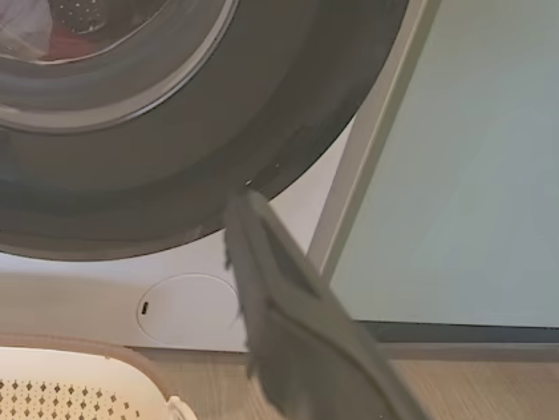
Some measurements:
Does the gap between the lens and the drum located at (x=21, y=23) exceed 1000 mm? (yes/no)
No.
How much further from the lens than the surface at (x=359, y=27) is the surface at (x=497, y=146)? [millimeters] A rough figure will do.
274 mm.
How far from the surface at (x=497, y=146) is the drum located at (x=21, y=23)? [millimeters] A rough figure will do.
473 mm.
